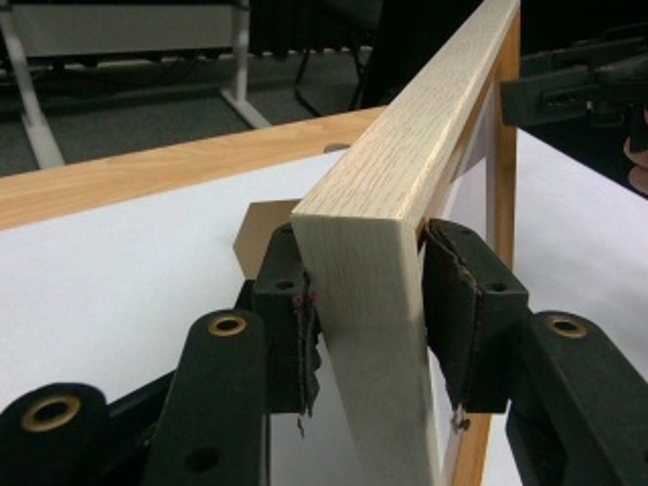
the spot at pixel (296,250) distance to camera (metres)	0.092
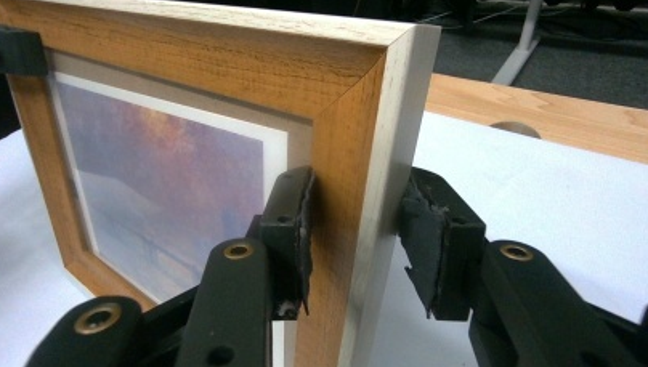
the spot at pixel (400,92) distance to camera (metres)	0.075
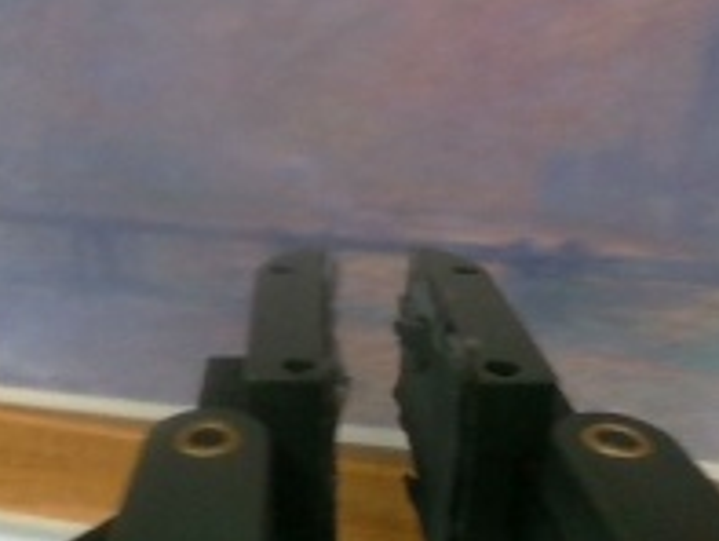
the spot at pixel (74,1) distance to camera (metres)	0.154
